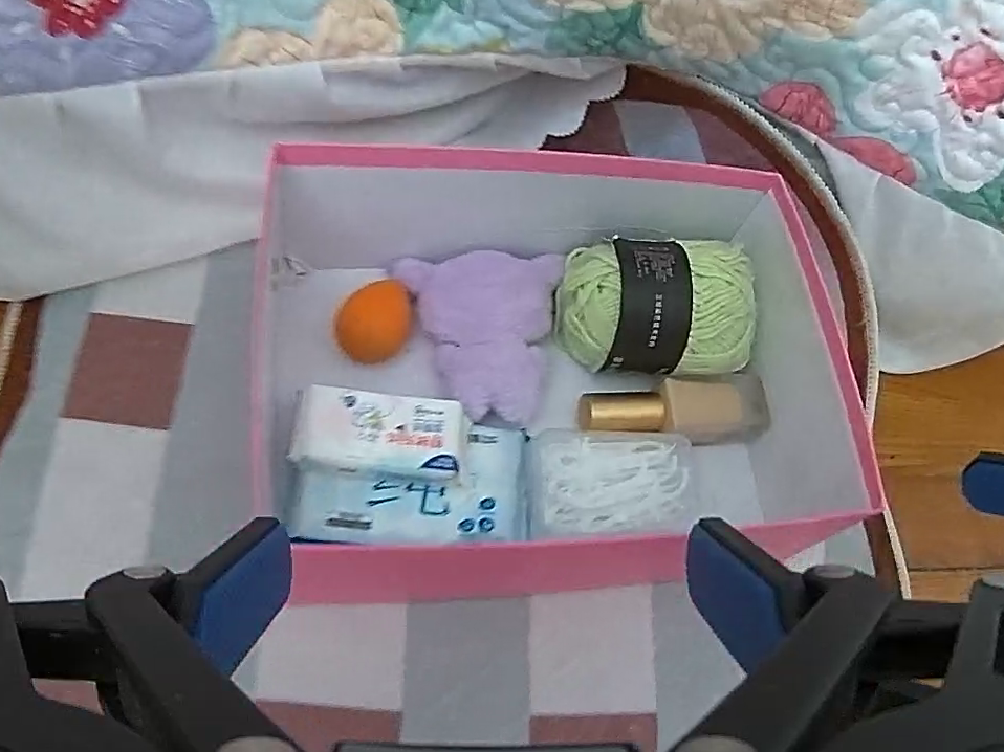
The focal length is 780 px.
Operator: If you stood in front of the camera looking at it, would the pink box located at column 343, row 211 be on your left? Answer in JSON.
Robot: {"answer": "no"}
Operator: If the pink box located at column 343, row 211 must leave the photo by the nearest side, which way does it travel, right or left? Answer in JSON.
Robot: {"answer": "left"}
